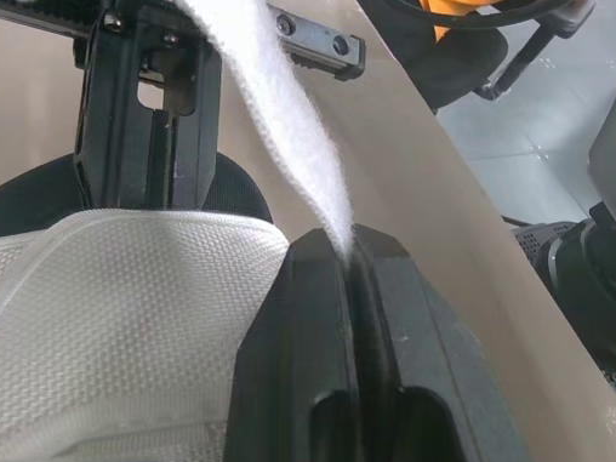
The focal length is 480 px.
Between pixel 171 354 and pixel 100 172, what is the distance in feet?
0.159

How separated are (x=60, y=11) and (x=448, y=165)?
191 millimetres

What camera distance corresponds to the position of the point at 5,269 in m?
0.096

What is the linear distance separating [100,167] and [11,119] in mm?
130

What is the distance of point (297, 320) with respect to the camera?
0.064 m

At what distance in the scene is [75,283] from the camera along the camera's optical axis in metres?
0.092

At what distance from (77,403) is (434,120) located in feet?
0.763

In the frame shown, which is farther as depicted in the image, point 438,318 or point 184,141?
point 184,141

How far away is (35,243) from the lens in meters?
0.098

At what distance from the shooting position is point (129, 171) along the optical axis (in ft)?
0.367

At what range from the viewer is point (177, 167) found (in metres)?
0.117

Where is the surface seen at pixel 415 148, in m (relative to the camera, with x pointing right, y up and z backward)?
(0.057, 0.044, -0.255)

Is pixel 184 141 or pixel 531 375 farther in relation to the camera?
pixel 531 375

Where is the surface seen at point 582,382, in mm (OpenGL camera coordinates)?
(113, -62, -197)

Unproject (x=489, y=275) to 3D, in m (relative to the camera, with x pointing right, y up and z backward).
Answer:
(0.083, -0.020, -0.221)

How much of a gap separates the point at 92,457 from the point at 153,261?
3.8cm

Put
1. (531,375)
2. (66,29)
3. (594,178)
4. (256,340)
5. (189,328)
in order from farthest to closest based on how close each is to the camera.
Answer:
(594,178), (531,375), (66,29), (189,328), (256,340)

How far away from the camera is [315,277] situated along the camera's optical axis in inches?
2.81

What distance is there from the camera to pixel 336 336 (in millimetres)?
63

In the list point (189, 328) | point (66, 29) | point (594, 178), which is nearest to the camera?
point (189, 328)

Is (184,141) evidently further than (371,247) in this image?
Yes

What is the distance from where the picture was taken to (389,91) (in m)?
0.272

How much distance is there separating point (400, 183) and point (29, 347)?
195 mm
